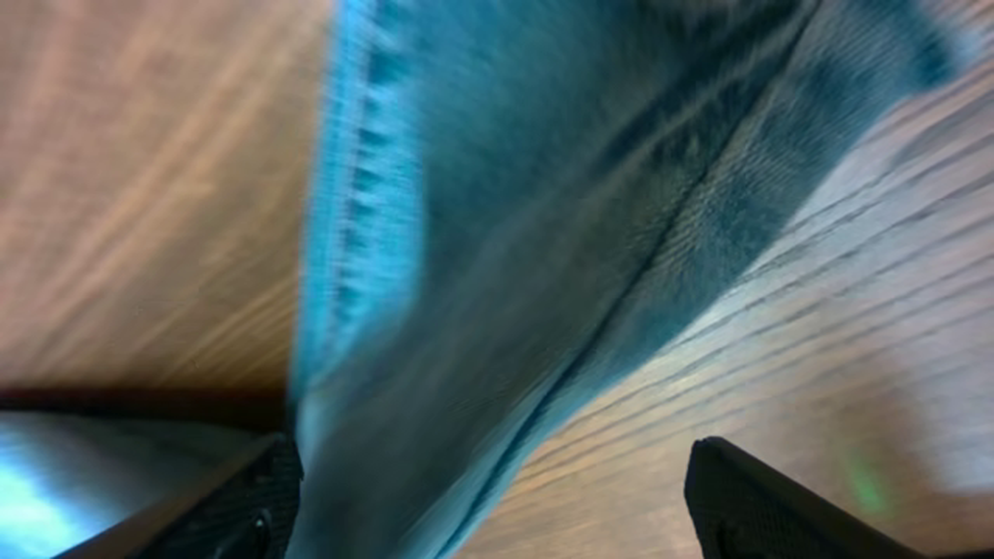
Give the two-axis move, ignoring depth, that centers the gripper on the denim.
A. 22 millimeters right, then 47 millimeters down B. 22 millimeters left, then 47 millimeters down C. 22 millimeters left, then 47 millimeters up D. 22 millimeters right, then 47 millimeters up
D
How far ahead of the fingertips is the denim, measured along the gripper's pointing direction?
A. 106 millimeters B. 64 millimeters
B
